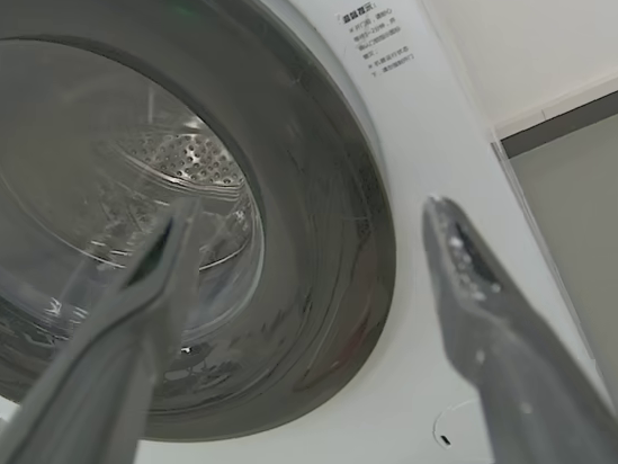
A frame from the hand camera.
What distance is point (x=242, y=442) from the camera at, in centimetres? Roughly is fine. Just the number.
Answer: 64
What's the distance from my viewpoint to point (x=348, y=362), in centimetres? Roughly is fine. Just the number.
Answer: 46
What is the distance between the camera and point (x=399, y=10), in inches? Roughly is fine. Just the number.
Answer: 13
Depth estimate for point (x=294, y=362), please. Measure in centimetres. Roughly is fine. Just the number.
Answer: 48
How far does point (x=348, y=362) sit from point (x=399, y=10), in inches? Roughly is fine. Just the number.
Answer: 11
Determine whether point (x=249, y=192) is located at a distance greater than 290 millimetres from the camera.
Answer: yes
